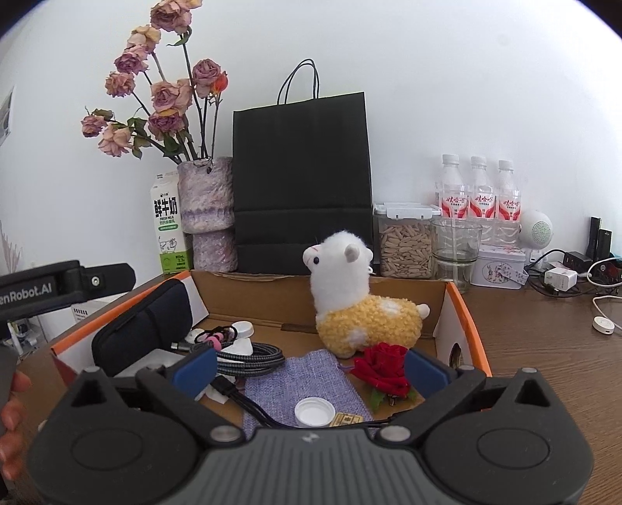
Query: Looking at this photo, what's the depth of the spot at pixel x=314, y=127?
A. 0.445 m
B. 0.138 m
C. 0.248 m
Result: A.
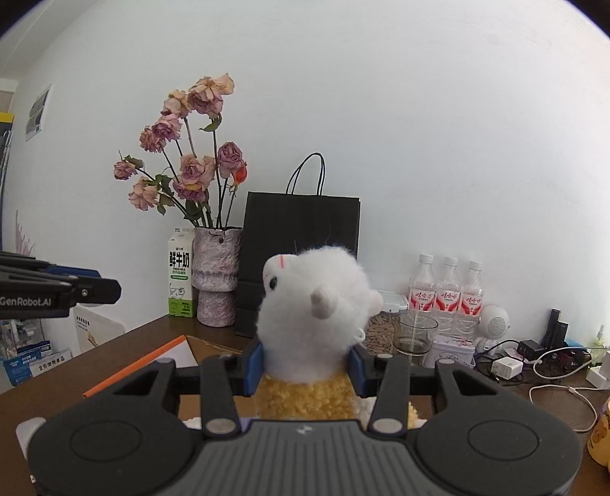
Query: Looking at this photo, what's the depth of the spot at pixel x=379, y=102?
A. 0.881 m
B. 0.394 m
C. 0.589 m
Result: C.
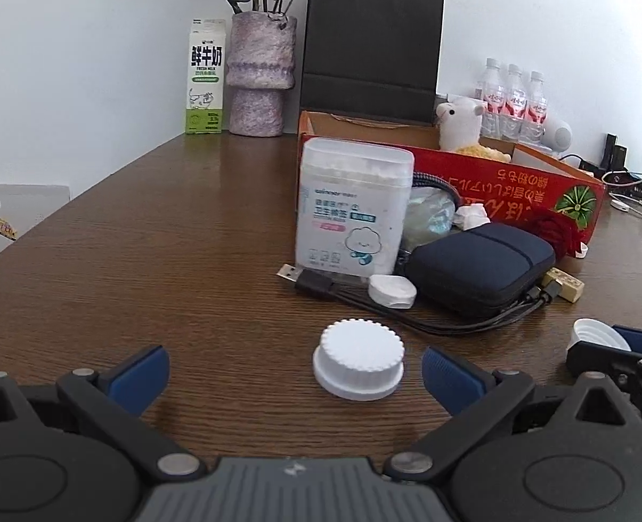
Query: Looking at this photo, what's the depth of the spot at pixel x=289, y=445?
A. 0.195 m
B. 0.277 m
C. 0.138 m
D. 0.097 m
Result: C.
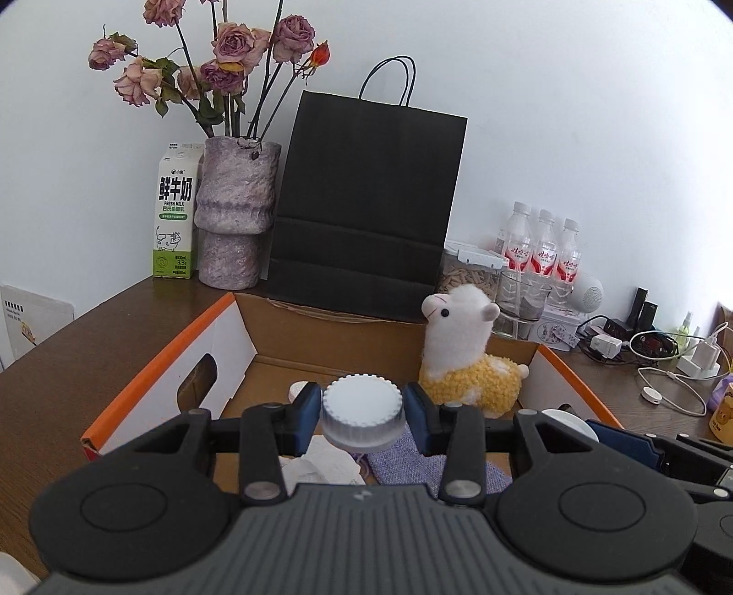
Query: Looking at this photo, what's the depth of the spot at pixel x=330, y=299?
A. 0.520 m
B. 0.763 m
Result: A.
